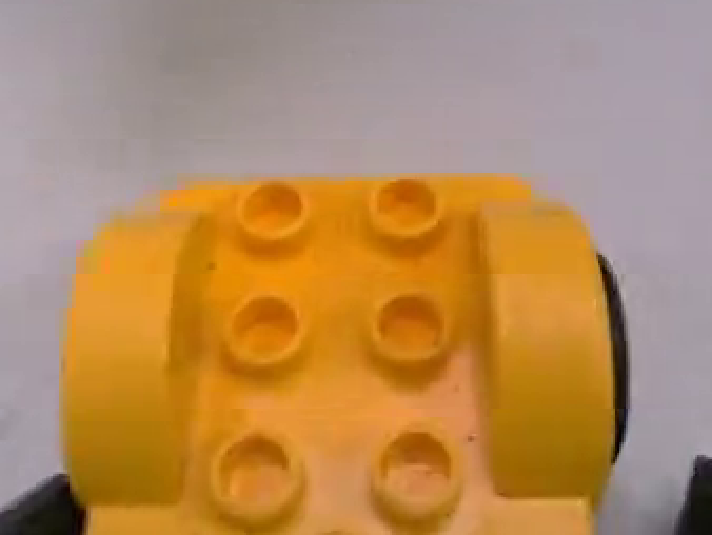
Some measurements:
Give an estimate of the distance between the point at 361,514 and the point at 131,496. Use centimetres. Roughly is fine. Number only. 2
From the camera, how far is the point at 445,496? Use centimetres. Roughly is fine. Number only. 8
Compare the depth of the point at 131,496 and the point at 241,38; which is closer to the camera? point at 131,496
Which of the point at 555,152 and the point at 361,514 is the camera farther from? point at 555,152
